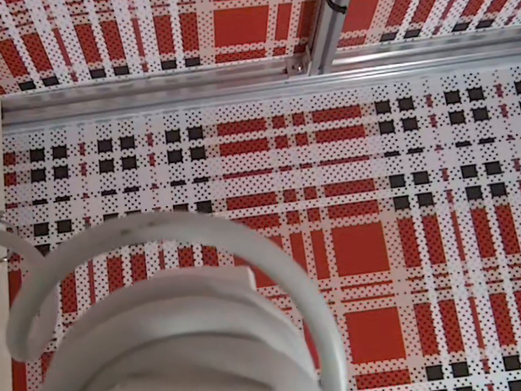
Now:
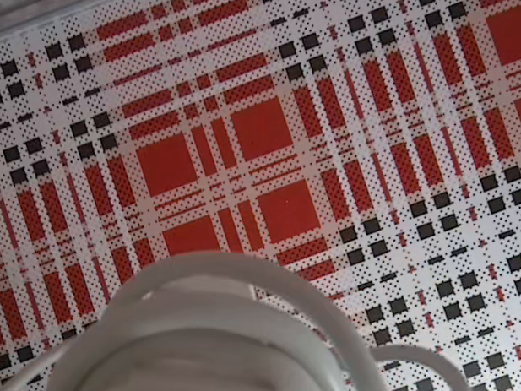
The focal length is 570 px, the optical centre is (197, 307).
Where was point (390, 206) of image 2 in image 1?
[482, 353]
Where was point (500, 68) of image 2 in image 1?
out of view
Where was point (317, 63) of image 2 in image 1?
[424, 199]
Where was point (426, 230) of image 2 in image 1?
[517, 387]
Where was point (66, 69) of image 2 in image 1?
[180, 154]
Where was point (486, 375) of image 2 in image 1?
out of view
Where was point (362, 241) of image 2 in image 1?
[448, 382]
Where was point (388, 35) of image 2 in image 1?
[499, 188]
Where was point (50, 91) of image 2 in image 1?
[161, 171]
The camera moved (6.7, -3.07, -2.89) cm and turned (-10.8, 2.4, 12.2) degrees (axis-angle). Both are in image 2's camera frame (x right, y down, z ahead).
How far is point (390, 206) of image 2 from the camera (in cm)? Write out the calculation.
In image 1: (482, 353)
Lens distortion: small, but non-square pixels can throw off triangulation
Depth ≈ 79.2 cm
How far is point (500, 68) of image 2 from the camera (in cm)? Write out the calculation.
In image 1: out of view, so can't triangulate
Depth ≈ 79.0 cm
